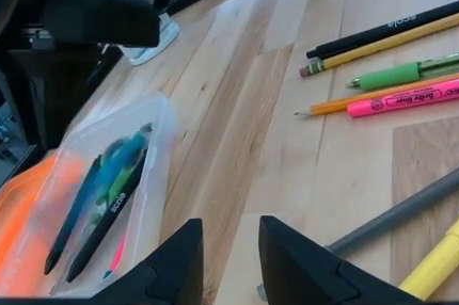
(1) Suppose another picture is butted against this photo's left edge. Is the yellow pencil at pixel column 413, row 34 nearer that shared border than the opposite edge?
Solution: No.
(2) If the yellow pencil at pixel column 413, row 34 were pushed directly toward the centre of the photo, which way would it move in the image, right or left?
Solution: Left.
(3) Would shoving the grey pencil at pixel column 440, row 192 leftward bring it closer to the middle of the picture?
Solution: Yes.
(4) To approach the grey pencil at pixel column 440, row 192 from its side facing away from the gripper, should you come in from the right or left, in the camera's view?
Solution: Right.
